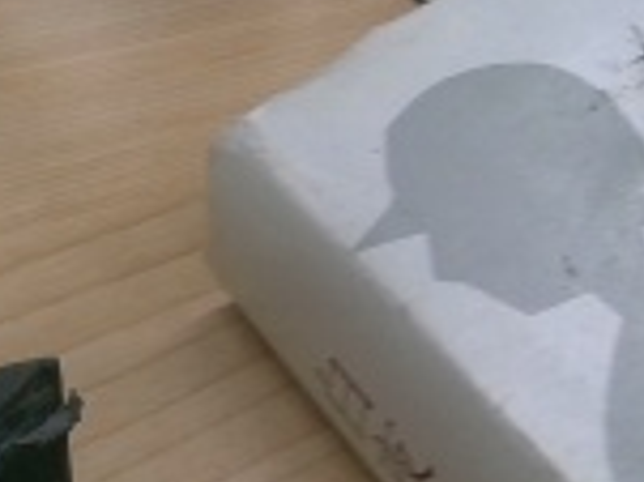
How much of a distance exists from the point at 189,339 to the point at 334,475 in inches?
1.42

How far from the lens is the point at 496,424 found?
112 millimetres

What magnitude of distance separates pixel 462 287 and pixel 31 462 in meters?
0.062

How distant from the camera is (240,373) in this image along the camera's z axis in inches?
6.20

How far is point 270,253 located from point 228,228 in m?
0.011

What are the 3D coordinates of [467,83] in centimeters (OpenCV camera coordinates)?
(2.2, -2.4, 14.4)

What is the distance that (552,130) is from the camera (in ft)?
0.449

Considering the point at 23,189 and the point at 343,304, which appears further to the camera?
the point at 23,189

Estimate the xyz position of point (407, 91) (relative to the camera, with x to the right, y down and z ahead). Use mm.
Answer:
(13, -22, 144)

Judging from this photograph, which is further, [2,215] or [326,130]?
[2,215]

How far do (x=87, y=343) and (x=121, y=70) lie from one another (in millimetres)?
78

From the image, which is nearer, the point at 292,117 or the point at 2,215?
the point at 292,117

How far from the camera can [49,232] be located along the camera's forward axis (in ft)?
0.576

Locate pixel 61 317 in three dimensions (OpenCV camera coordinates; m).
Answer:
(-0.045, 0.014, 0.162)

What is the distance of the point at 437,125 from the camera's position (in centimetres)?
14.0

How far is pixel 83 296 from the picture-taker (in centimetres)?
16.5

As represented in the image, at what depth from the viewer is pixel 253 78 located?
0.714ft

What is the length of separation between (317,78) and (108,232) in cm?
5.4

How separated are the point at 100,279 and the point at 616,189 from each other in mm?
91

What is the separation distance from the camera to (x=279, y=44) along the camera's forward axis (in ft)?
0.751

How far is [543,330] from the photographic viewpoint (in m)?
0.118
